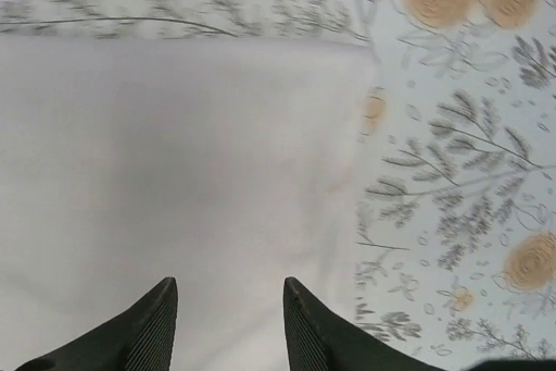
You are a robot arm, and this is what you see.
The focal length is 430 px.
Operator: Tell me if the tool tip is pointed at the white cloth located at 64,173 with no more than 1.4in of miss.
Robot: No
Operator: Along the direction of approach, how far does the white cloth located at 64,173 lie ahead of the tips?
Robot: 7.5cm
